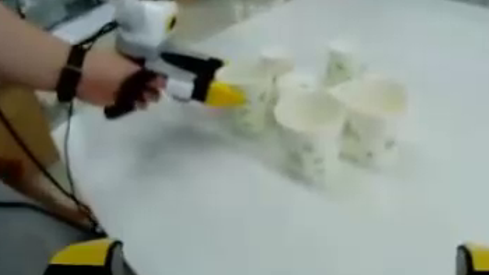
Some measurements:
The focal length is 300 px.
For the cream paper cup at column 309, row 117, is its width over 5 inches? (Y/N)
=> N
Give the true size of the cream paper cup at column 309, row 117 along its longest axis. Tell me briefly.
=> It's about 4 inches long.
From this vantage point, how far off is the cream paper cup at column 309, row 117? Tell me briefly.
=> Approximately 12 inches.
